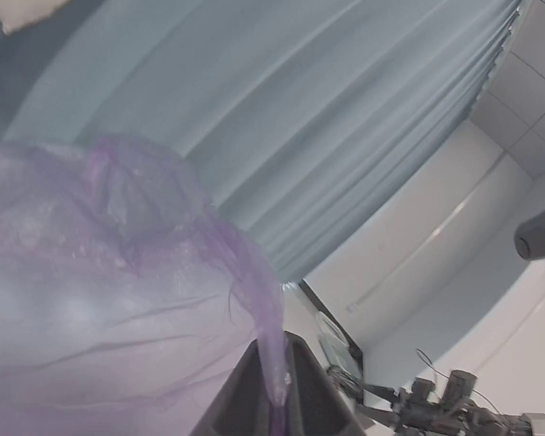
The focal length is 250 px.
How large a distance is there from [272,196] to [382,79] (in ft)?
1.506

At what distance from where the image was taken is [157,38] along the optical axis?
26.3 centimetres

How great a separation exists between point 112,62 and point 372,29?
0.477 meters

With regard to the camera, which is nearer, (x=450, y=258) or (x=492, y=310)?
(x=492, y=310)

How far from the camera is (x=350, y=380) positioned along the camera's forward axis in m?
1.458

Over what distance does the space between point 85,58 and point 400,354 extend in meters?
2.297

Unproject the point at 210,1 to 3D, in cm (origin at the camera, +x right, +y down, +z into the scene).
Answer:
(-8.2, -28.7, 25.7)

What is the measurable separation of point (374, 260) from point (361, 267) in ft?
0.493

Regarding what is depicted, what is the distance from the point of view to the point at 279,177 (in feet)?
2.252

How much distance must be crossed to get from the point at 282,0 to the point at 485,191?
2768mm

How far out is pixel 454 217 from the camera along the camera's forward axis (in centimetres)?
216.6

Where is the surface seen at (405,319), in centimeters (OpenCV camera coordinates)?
(135.2, 104.0, 226.3)

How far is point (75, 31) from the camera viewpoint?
0.526ft

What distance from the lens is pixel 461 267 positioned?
209.1 cm

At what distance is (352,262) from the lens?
100.50 inches

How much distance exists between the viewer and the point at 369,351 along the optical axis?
2.203m

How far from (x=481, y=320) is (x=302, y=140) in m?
1.537

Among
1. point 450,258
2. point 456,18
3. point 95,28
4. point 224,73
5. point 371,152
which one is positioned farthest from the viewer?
point 450,258

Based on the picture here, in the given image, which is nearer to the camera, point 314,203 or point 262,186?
point 262,186

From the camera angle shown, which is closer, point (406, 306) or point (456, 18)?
point (456, 18)

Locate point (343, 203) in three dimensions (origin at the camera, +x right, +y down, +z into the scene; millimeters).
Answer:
(393, -80, 1348)

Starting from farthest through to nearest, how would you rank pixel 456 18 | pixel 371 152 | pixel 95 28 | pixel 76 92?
pixel 371 152, pixel 456 18, pixel 76 92, pixel 95 28

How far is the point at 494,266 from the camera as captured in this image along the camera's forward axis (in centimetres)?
153.0
